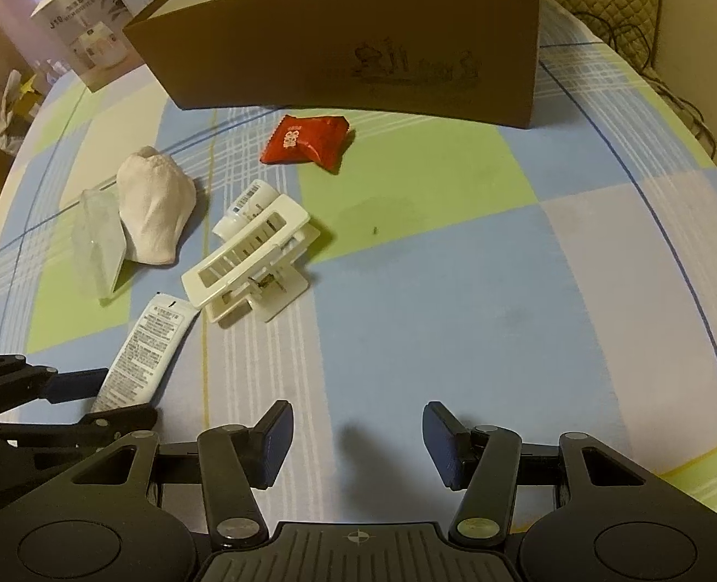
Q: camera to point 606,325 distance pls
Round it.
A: Approx. 19 centimetres.
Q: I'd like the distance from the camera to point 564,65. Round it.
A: Approx. 28 centimetres.
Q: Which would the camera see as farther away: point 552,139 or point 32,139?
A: Point 32,139.
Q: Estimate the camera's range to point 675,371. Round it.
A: Approx. 17 centimetres.
